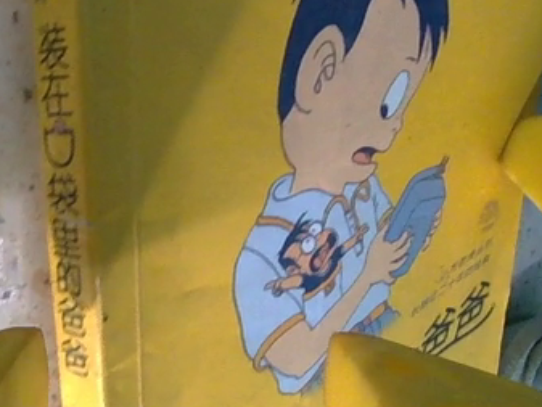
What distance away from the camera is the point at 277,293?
0.425ft

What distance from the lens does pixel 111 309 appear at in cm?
9.8

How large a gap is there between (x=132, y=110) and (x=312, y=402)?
0.094 meters

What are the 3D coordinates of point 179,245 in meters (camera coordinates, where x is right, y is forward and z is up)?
(-0.015, 0.105, -0.007)

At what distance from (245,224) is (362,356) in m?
0.038

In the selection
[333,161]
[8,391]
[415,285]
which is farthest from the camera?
[415,285]

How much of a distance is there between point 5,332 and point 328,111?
0.068m

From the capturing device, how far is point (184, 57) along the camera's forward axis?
9.0 centimetres

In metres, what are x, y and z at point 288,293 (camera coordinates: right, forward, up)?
(0.003, 0.132, -0.018)

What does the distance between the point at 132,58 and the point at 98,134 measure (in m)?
0.012

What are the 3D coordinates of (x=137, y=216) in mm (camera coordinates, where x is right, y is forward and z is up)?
(-21, 95, -2)

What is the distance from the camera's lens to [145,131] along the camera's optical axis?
0.297 ft

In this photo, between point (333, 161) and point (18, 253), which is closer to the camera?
point (18, 253)

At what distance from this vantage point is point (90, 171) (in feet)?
0.282

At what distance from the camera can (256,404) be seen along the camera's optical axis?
0.456 ft

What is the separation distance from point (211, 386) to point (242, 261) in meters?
0.026

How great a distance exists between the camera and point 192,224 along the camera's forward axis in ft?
0.344

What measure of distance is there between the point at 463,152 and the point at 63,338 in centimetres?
10.8

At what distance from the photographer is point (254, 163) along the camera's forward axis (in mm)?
110

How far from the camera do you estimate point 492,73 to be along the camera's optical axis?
0.160 metres

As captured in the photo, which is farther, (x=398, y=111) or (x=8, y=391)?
(x=398, y=111)

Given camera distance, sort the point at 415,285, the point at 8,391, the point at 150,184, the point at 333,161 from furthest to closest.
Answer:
the point at 415,285 > the point at 333,161 > the point at 150,184 > the point at 8,391

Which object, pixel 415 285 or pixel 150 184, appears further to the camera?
pixel 415 285
